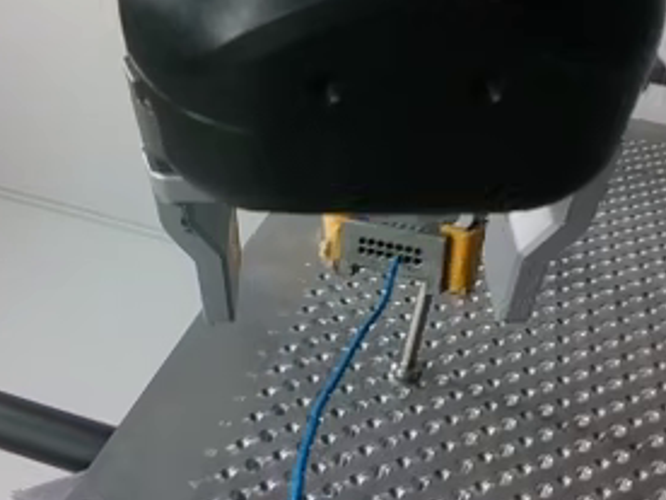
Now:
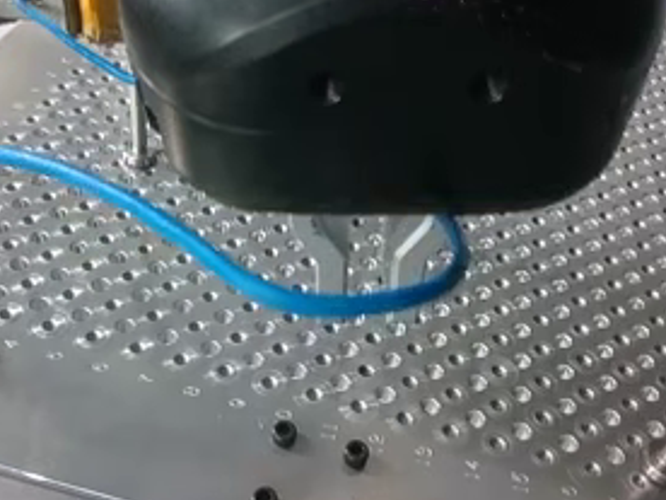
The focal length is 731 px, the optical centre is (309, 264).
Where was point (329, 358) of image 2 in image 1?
out of view
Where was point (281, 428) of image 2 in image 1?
out of view
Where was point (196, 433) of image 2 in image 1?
out of view
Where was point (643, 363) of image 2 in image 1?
out of view
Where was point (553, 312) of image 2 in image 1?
out of view
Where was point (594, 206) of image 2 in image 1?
out of view
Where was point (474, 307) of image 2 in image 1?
out of view
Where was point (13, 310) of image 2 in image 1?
out of view
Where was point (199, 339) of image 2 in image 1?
out of view
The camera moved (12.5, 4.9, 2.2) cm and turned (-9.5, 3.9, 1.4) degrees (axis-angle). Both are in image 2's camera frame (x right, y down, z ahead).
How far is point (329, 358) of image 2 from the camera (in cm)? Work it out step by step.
Match in image 1: out of view, so can't triangulate
Depth by eye ≈ 33.4 cm
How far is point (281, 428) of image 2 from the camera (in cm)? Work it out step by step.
Match in image 1: out of view, so can't triangulate
Depth by eye ≈ 29.9 cm
